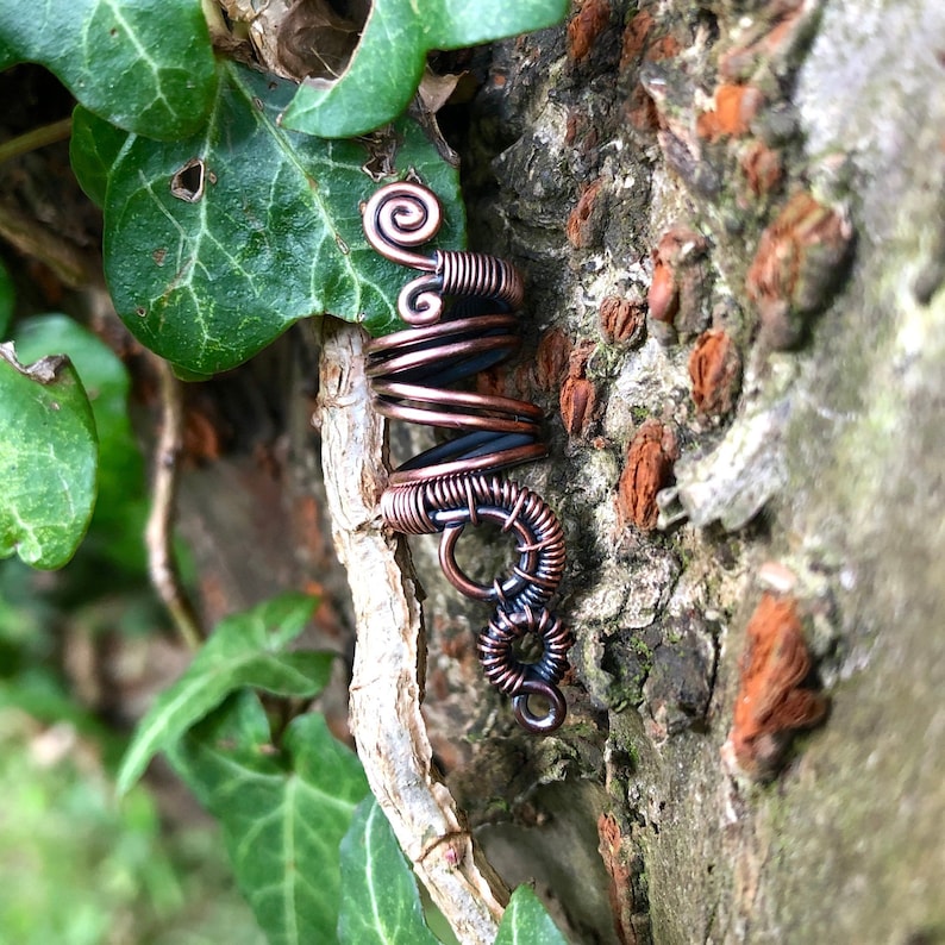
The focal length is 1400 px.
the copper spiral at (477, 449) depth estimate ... 136 millimetres
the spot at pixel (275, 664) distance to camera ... 175 millimetres
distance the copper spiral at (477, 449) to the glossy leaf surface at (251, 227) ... 30 millimetres
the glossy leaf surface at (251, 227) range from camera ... 134 millimetres
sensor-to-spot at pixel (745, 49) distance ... 114 millimetres
